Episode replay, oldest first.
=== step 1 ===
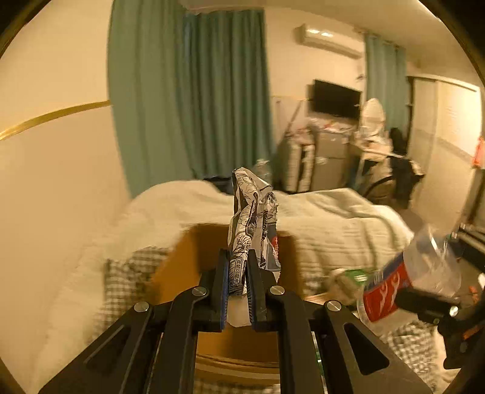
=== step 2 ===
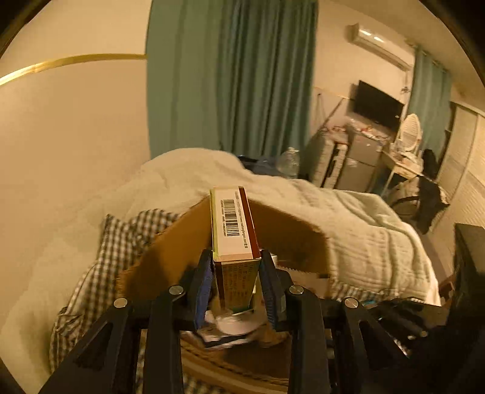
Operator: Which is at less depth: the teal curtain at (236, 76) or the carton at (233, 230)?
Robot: carton
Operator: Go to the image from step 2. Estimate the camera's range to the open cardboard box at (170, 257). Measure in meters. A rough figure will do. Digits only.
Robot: 0.2
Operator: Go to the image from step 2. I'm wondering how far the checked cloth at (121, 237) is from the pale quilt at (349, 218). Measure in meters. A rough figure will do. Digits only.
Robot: 0.6
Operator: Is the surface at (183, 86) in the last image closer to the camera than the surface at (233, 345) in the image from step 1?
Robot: No.
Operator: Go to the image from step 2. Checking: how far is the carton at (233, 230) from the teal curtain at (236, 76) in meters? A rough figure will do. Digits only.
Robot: 2.2
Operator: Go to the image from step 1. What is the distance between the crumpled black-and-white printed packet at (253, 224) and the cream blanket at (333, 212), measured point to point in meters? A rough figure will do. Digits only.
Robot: 0.7
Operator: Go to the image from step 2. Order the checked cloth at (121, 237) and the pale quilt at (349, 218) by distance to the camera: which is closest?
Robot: checked cloth
